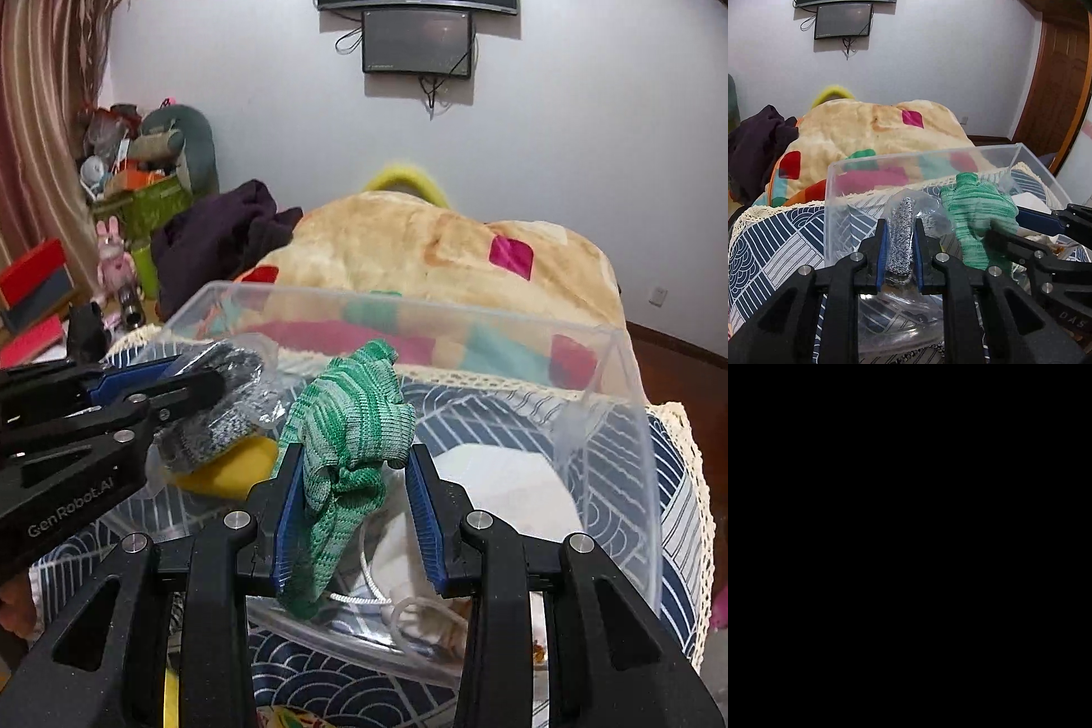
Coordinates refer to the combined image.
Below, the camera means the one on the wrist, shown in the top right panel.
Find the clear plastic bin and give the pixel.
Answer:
(930, 159)

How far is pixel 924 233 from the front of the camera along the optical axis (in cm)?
10.0

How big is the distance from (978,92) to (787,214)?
184.9 cm

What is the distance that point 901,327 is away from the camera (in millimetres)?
116

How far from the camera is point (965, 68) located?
1.291 metres

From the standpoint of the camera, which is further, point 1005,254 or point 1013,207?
point 1013,207

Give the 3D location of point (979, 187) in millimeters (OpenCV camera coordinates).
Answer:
(60, 5, 142)

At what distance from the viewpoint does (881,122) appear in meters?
0.567

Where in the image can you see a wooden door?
[1070, 84]

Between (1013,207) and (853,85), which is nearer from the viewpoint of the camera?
(1013,207)

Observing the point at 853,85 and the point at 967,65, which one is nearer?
the point at 853,85

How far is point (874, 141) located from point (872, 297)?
1.452 feet

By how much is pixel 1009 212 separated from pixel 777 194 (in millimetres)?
493

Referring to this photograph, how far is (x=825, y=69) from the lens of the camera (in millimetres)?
964

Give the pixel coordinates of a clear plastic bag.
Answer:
[901,238]

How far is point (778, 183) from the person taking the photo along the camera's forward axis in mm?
378

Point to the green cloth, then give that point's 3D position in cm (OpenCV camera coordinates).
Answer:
(980, 213), at (5.6, 2.5, 12.7)

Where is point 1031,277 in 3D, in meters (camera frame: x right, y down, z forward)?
(0.071, 0.054, 0.069)

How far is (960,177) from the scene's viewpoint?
6.36 inches

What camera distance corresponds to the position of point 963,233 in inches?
5.11

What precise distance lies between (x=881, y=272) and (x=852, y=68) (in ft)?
4.532
